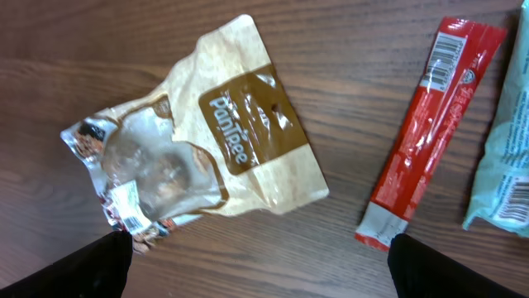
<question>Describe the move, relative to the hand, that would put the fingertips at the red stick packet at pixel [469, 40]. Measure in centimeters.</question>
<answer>12.2 centimeters right, 6.3 centimeters up and 9.8 centimeters forward, relative to the hand.</answer>
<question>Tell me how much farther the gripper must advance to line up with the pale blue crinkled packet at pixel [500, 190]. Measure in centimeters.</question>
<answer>I'd say 5.5 centimeters.</answer>
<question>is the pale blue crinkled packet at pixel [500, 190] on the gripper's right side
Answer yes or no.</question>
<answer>yes</answer>
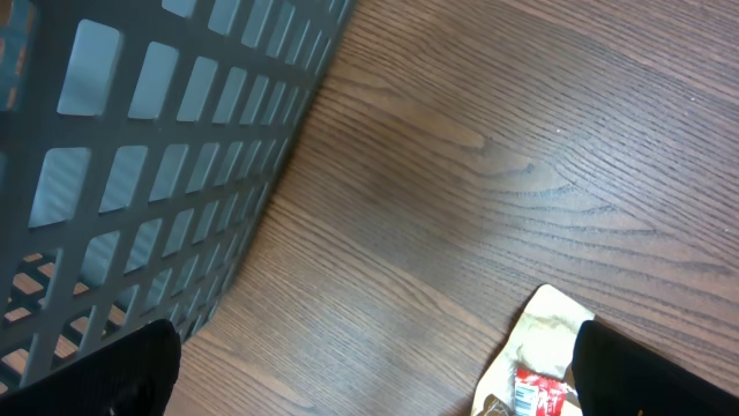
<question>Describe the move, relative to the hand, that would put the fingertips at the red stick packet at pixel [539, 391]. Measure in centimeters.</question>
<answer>13.4 centimeters right, 18.6 centimeters down and 13.1 centimeters forward, relative to the hand.</answer>
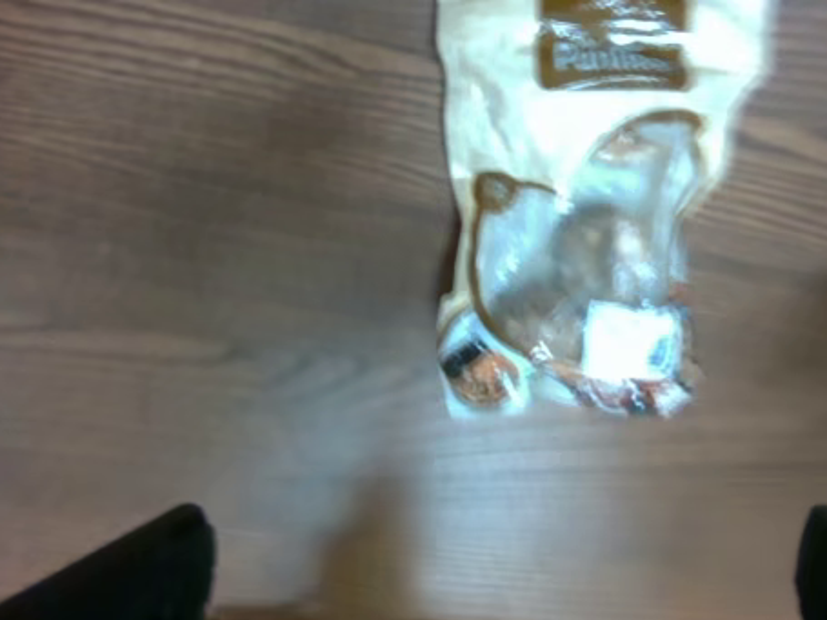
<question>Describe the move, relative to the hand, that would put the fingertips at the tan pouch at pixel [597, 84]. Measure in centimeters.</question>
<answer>4.7 centimeters right, 5.4 centimeters up and 23.0 centimeters forward, relative to the hand.</answer>
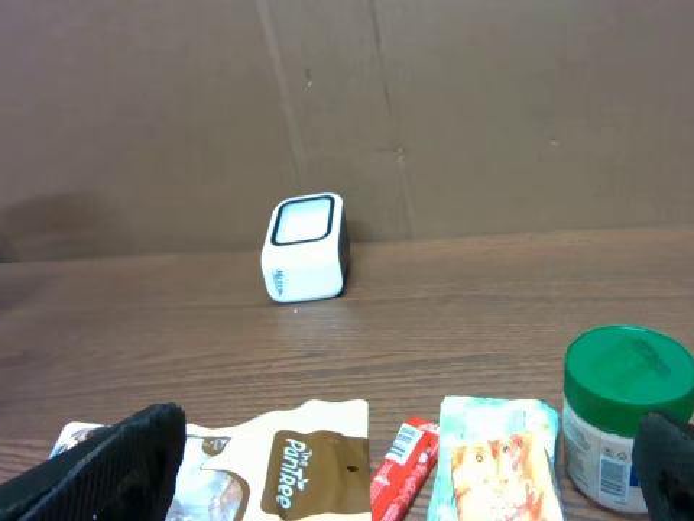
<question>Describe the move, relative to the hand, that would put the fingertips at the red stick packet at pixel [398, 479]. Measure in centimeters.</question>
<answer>1.0 centimeters left, 17.7 centimeters down and 13.7 centimeters forward, relative to the hand.</answer>
